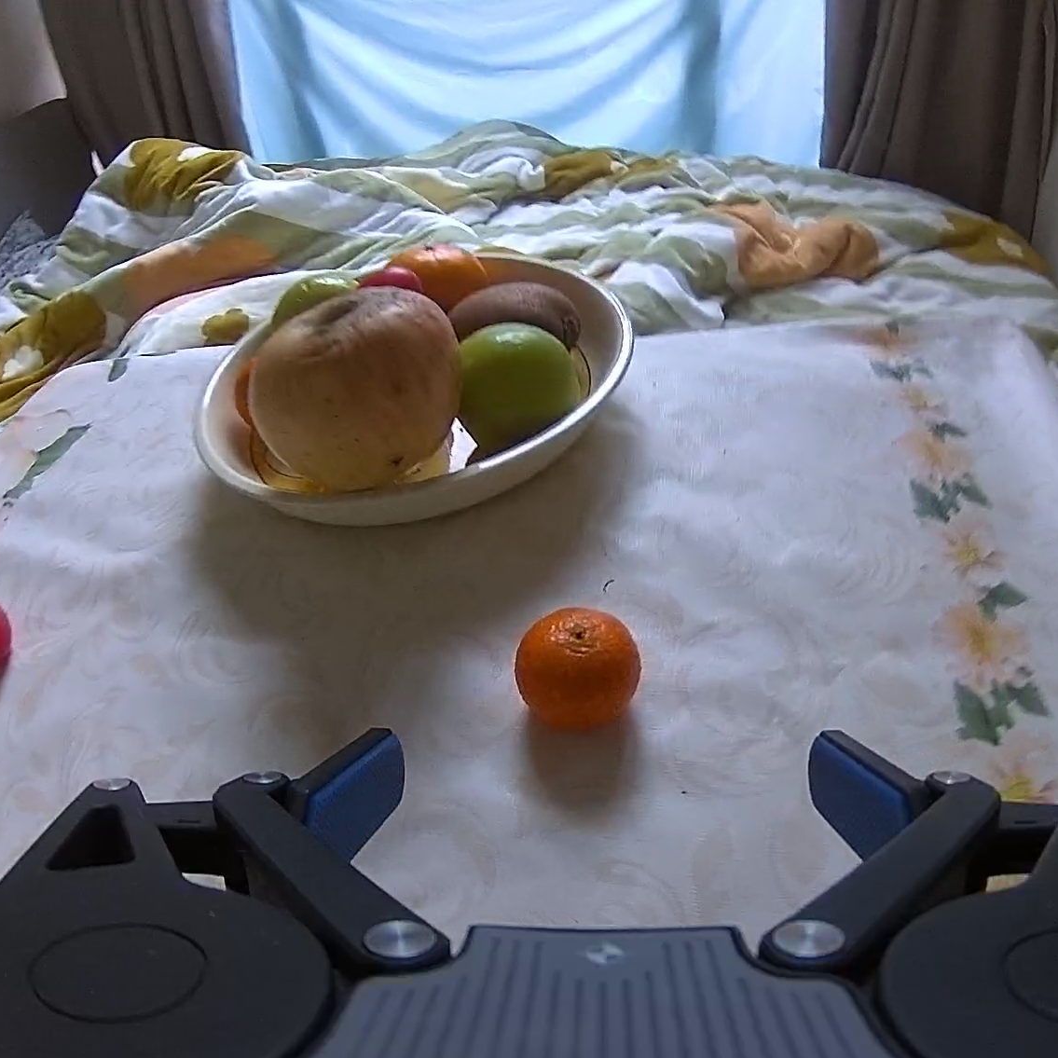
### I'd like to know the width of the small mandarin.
3.5 cm

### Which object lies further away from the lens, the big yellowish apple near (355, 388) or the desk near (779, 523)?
the desk

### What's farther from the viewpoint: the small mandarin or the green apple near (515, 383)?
the green apple

